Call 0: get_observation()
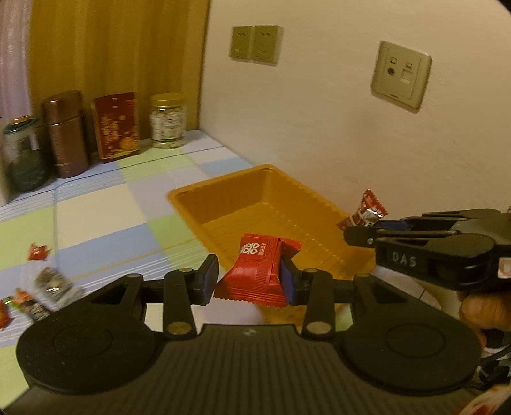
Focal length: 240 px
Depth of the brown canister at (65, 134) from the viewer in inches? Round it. The camera sees the brown canister at (65, 134) at a depth of 16 inches.
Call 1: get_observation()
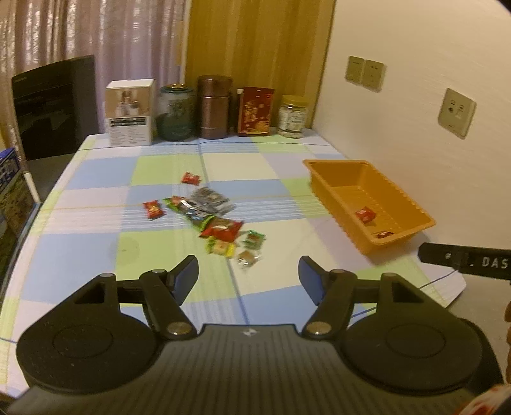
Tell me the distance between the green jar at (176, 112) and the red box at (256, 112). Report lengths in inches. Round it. From the green jar at (176, 112) to the red box at (256, 112) it is 10 inches.
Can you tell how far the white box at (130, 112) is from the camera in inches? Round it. The scene depth at the white box at (130, 112) is 23 inches.
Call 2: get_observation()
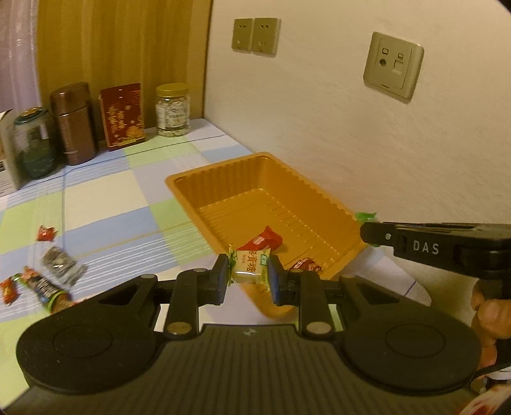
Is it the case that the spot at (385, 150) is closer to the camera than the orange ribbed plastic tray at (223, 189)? yes
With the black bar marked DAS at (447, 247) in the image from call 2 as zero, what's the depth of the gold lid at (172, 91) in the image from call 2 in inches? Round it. Relative to the camera, the gold lid at (172, 91) in the image from call 2 is deeper than the black bar marked DAS at (447, 247) in the image from call 2 by 18 inches.
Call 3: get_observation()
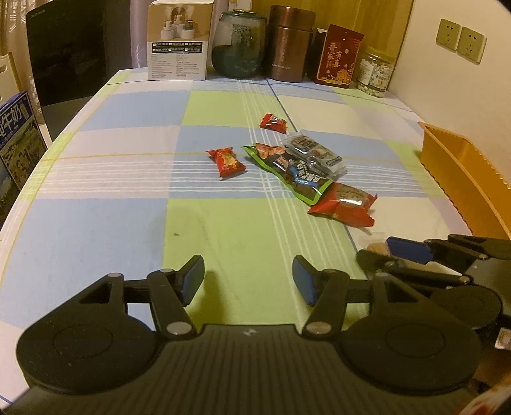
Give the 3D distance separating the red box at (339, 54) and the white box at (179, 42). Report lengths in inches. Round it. Measured point to point, the red box at (339, 54) and the white box at (179, 42) are 15 inches apart.
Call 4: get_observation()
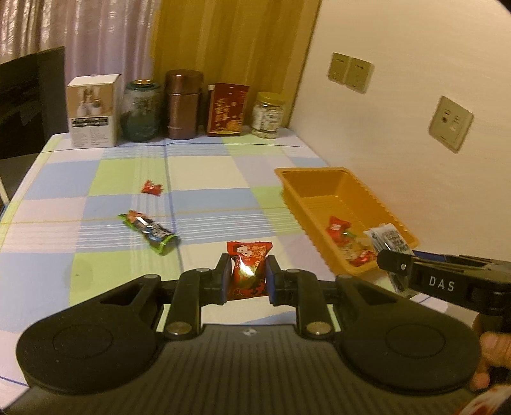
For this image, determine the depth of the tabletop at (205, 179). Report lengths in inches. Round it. Seen from the camera, the tabletop at (205, 179) lies at a depth of 21 inches.
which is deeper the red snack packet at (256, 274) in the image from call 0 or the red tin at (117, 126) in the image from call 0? Between the red tin at (117, 126) in the image from call 0 and the red snack packet at (256, 274) in the image from call 0, the one that lies farther from the camera is the red tin.
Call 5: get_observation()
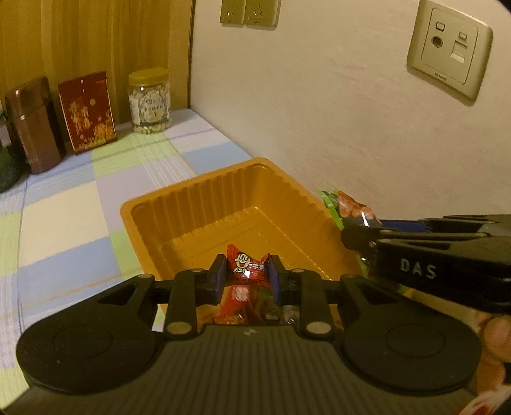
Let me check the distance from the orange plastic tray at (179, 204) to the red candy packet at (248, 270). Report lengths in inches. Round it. The segment joining the orange plastic tray at (179, 204) and the red candy packet at (248, 270) has a length of 7 inches.
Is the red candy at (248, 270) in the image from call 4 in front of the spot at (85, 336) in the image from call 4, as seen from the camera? no
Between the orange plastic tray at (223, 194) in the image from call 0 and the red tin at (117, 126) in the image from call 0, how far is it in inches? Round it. Measured in 3D, the distance from the red tin at (117, 126) in the image from call 0 to the orange plastic tray at (223, 194) in the image from call 0 is 13 inches.
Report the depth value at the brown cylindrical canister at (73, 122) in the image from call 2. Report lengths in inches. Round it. From where the picture was taken, the brown cylindrical canister at (73, 122) in the image from call 2 is about 17 inches away.
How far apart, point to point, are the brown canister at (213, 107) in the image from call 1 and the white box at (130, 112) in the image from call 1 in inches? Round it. A straight line from the brown canister at (213, 107) in the image from call 1 to the white box at (130, 112) in the image from call 1 would be 10 inches long.
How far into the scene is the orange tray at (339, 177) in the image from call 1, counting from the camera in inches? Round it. The orange tray at (339, 177) in the image from call 1 lies at roughly 22 inches from the camera.
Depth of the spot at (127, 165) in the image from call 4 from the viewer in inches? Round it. Along the camera's viewing axis, the spot at (127, 165) in the image from call 4 is 20 inches out.
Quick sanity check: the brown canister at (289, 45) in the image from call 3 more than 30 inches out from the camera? no
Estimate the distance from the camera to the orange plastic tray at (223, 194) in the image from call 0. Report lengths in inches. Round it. The orange plastic tray at (223, 194) in the image from call 0 sits 16 inches from the camera.
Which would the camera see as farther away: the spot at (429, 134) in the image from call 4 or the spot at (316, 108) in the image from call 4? Depth comparison of the spot at (429, 134) in the image from call 4 and the spot at (316, 108) in the image from call 4: the farther is the spot at (316, 108) in the image from call 4.
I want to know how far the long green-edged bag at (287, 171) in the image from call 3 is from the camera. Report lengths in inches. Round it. The picture puts the long green-edged bag at (287, 171) in the image from call 3 at a depth of 10 inches.
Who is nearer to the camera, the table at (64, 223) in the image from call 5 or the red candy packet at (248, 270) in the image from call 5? Of the table at (64, 223) in the image from call 5 and the red candy packet at (248, 270) in the image from call 5, the lower depth value goes to the red candy packet.
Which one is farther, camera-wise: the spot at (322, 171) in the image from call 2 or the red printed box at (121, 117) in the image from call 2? From the camera's viewpoint, the farther of the spot at (322, 171) in the image from call 2 and the red printed box at (121, 117) in the image from call 2 is the red printed box at (121, 117) in the image from call 2.
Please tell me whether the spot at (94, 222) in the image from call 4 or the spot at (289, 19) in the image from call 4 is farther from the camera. Of the two, the spot at (94, 222) in the image from call 4 and the spot at (289, 19) in the image from call 4, the farther is the spot at (289, 19) in the image from call 4.
